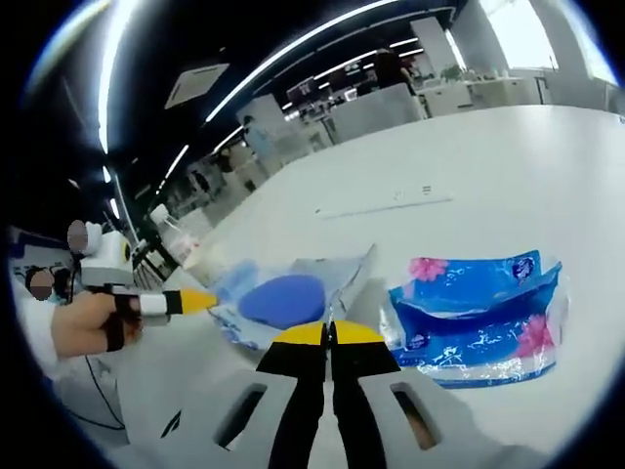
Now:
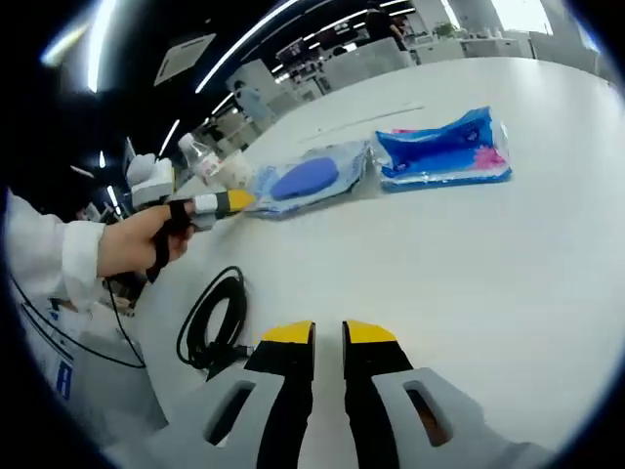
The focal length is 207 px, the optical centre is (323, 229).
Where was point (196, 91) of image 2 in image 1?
[207, 119]
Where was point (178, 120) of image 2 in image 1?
[187, 146]
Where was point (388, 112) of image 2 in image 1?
[403, 201]
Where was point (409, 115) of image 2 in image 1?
[432, 214]
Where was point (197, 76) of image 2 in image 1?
[208, 106]
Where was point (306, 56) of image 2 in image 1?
[315, 96]
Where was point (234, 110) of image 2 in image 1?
[243, 144]
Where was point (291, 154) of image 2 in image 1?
[280, 241]
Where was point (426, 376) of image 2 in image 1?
on the gripper
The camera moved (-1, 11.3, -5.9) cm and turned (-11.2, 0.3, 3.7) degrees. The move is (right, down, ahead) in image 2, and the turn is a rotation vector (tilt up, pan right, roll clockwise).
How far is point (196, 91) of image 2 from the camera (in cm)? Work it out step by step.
Same point in image 1: (207, 119)
Lens distortion: too large to triangulate
Depth ≈ 331.6 cm
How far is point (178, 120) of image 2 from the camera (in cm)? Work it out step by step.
Same point in image 1: (187, 146)
Lens distortion: too large to triangulate
Depth ≈ 360.4 cm
